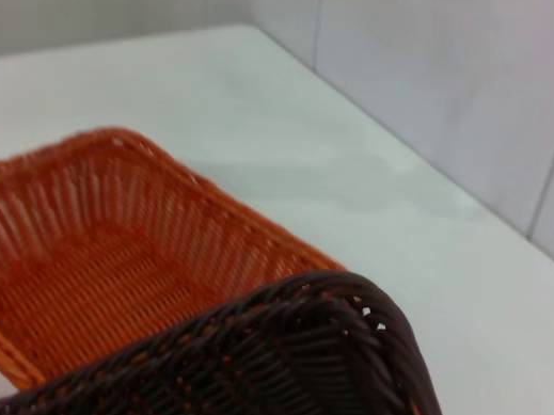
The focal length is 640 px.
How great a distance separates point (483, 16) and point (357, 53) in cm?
20.4

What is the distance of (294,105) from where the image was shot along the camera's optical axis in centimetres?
82.9

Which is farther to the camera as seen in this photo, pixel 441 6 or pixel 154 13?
pixel 154 13

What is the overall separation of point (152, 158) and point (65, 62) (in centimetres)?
38.8

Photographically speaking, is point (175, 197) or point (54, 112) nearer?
point (175, 197)

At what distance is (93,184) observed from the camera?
59.5cm

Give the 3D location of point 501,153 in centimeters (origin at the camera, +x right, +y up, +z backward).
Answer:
(21.4, 5.2, -62.6)

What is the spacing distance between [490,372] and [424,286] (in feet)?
0.324

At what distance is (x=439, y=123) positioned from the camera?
27.15 inches

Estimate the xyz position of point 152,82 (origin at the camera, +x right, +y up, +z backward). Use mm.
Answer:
(-165, 165, -857)

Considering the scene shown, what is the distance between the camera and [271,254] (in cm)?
49.4

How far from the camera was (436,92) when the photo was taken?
0.681m

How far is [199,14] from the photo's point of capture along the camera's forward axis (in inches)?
43.39

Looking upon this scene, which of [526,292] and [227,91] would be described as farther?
[227,91]

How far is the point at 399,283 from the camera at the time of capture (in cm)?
57.3

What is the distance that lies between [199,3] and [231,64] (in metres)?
0.231

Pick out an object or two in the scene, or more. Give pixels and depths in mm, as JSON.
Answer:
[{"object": "orange basket", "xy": [79, 251], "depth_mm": 578}]

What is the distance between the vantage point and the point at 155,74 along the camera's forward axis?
87.8 cm
